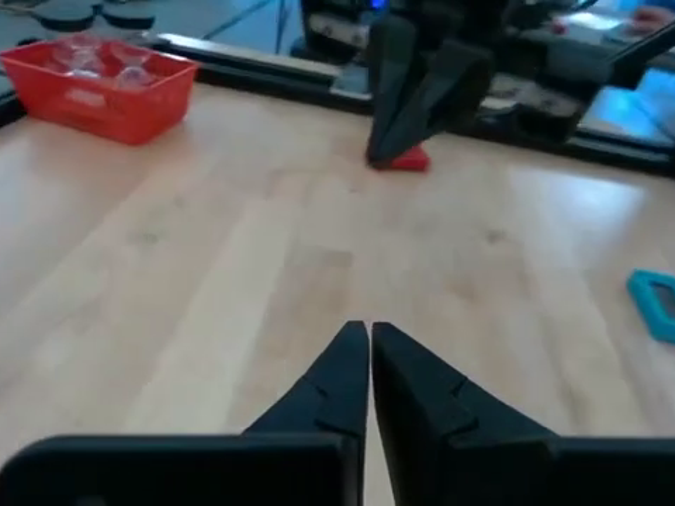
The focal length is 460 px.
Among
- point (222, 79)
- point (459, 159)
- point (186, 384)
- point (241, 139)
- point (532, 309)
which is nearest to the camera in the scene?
point (186, 384)

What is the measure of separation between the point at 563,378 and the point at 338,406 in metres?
0.265

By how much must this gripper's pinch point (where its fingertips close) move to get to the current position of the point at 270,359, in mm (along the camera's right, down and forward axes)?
(-46, 41, 151)

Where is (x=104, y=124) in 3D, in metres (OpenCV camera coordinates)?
(-0.217, -0.120, 0.418)

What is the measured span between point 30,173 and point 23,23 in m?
3.686

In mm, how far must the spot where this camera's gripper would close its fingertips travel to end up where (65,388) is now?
191

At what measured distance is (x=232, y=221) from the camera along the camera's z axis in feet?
1.176

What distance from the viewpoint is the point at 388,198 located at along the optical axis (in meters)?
0.424

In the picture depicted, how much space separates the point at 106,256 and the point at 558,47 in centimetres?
29.9

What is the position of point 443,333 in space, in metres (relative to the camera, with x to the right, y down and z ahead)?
(0.069, 0.053, 0.298)

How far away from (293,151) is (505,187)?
22.4cm

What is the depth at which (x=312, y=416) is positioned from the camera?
0.205ft

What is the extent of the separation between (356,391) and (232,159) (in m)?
0.396

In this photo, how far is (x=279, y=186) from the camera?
0.410 m

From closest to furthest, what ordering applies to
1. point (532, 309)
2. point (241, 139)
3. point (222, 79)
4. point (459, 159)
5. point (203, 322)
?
point (203, 322)
point (532, 309)
point (241, 139)
point (459, 159)
point (222, 79)

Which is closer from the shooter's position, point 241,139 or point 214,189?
point 214,189

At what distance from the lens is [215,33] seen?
3359 millimetres

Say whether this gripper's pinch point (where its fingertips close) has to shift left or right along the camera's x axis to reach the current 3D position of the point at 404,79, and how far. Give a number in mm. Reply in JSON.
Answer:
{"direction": "right", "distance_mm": 29}

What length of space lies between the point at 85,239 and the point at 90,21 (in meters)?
0.210

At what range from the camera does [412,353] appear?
3.42 inches

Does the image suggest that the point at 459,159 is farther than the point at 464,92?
Yes

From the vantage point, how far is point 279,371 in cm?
25.4

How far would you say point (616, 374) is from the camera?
293 mm

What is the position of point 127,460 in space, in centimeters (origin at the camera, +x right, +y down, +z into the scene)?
(-1.7, 1.6, 3.5)

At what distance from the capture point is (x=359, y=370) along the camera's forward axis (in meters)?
0.079

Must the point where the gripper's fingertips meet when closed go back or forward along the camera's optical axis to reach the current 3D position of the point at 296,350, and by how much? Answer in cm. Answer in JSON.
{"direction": "forward", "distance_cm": 15.8}

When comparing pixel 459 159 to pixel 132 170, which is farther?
pixel 459 159
